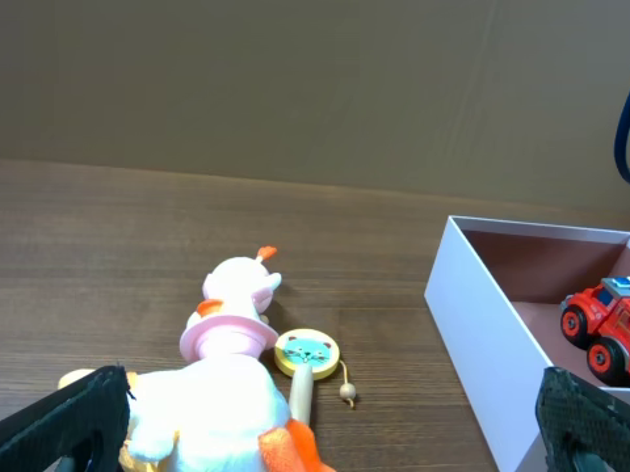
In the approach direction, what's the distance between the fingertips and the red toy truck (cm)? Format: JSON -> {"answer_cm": 20.8}
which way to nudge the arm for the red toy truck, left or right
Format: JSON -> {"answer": "right"}
